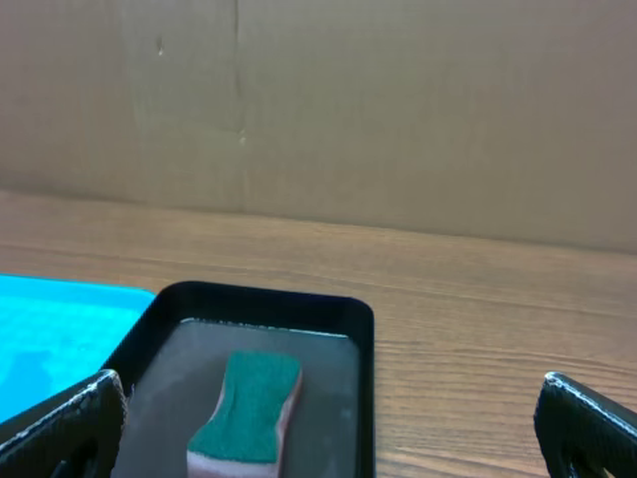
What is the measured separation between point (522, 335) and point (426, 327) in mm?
95

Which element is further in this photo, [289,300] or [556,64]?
[556,64]

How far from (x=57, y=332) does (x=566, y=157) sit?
61.6cm

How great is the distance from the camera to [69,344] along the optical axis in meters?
0.367

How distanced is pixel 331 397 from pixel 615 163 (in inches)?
19.59

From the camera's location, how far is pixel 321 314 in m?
0.391

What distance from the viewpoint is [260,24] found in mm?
528

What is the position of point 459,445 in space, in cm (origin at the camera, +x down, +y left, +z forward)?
(14.6, -10.0, 30.1)

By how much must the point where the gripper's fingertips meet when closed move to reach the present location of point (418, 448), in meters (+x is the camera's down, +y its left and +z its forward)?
(0.111, -0.068, 0.202)

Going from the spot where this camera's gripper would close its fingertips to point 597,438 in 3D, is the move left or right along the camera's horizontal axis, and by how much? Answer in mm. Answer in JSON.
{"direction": "right", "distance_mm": 47}

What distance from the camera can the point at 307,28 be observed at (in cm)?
52.4

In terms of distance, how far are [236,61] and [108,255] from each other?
0.947 feet

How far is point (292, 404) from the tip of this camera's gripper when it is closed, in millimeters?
219

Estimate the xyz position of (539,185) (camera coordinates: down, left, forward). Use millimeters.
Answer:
(-74, -304, 583)

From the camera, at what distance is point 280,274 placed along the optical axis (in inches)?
19.70

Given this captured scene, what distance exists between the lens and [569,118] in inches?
21.16

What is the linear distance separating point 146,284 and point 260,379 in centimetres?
21.7

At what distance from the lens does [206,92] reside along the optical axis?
57.4cm

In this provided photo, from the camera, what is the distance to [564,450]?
8.3 cm

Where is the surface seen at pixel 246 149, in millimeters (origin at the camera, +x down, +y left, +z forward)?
(-125, 101, 605)

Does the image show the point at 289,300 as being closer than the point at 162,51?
Yes

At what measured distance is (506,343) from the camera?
0.408 metres

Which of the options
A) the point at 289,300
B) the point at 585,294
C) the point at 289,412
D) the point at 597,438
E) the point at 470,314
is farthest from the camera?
the point at 585,294

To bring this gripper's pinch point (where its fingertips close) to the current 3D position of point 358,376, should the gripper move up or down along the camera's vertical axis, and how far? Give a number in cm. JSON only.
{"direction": "down", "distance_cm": 7.8}

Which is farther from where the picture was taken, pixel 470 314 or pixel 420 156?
pixel 420 156

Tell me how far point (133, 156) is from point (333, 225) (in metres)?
0.308

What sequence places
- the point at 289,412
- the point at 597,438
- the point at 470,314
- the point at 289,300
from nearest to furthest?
the point at 597,438 → the point at 289,412 → the point at 289,300 → the point at 470,314
